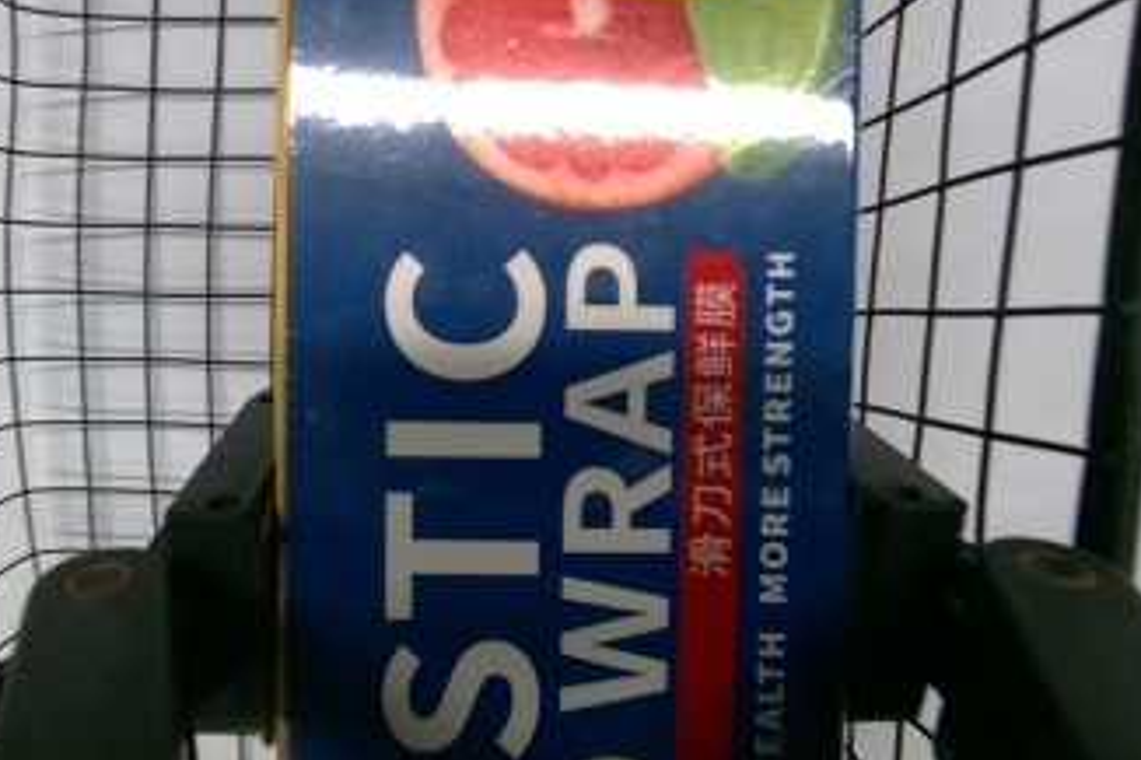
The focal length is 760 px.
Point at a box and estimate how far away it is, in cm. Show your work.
Position in the image: (572, 187)
Endpoints: (280, 371), (847, 376)
Apparent size = √((847 − 280)² + (376 − 371)²) = 567 px
True size ≈ 4.5 cm
Distance = focal length × true size ÷ apparent size = 760 × 4.5 ÷ 567 = 6.0 cm
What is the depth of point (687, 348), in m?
0.060
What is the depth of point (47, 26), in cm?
15.2
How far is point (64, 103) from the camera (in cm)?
15.3
